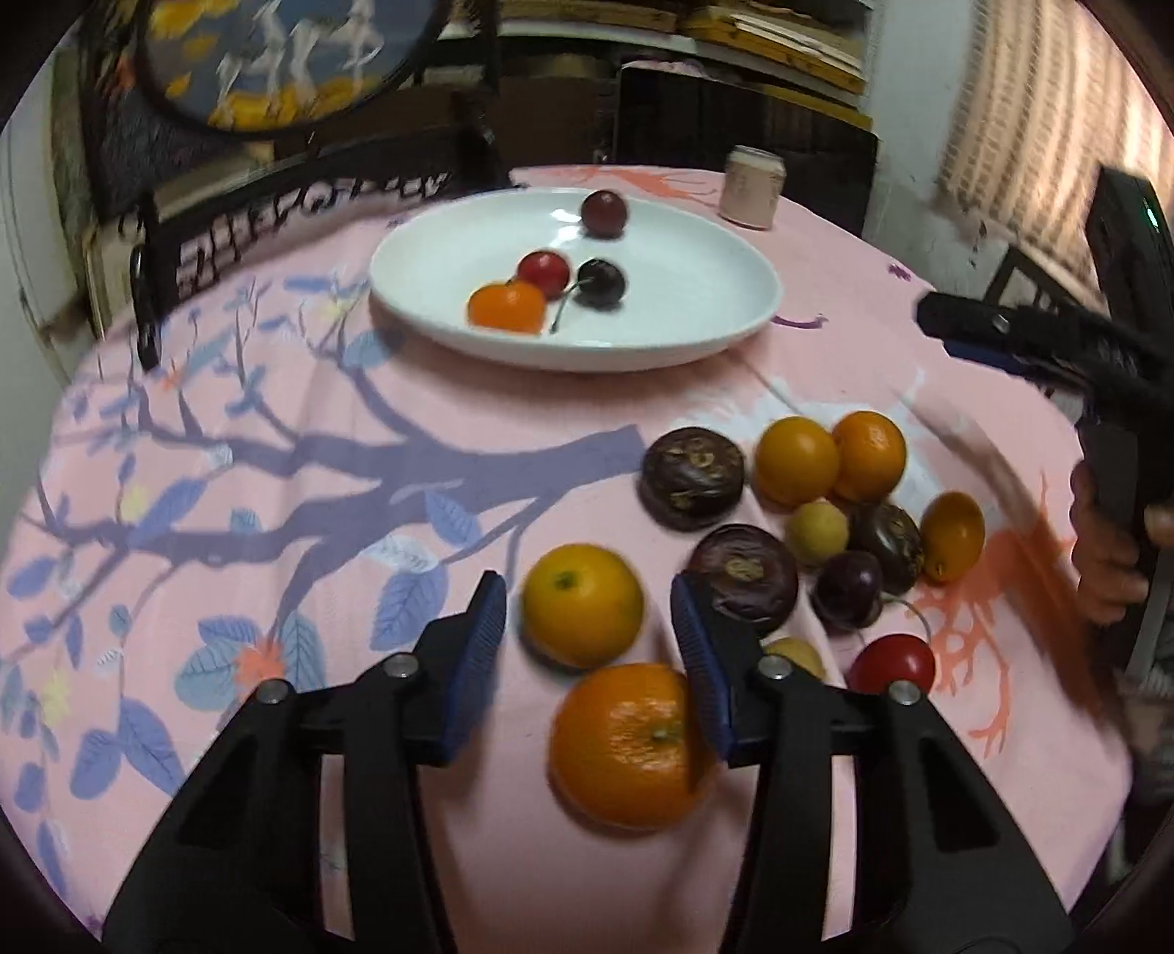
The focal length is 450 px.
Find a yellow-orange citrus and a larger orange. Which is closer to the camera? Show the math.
Yellow-orange citrus: at (582, 604), depth ≈ 11.3 cm
Larger orange: at (628, 745), depth ≈ 8.6 cm
Compare the depths: 8.6 < 11.3
Answer: larger orange
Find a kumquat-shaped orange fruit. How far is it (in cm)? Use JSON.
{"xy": [952, 534], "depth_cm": 13.9}
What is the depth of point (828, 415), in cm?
21.8
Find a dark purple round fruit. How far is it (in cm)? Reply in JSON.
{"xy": [745, 589], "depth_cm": 13.1}
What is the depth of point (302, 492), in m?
0.16
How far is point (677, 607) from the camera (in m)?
0.11
